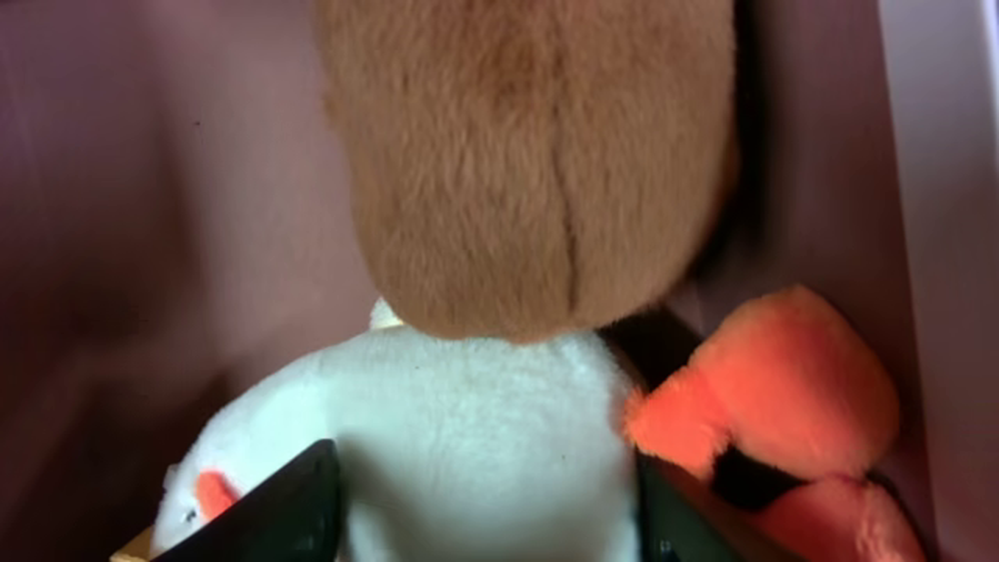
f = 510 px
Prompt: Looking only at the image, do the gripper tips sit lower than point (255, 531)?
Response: no

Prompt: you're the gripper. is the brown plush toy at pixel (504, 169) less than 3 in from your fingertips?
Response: yes

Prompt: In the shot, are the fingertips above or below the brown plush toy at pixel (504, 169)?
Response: below

